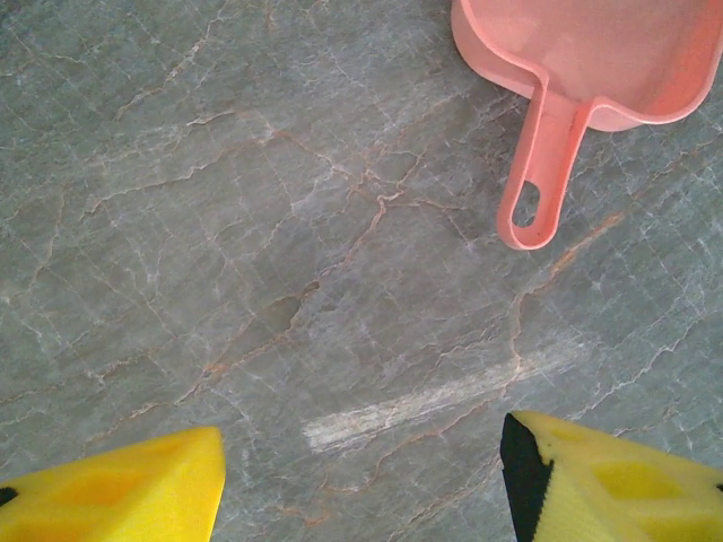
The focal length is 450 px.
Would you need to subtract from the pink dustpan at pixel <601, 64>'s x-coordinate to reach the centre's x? yes
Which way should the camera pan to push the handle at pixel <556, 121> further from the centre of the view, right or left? left
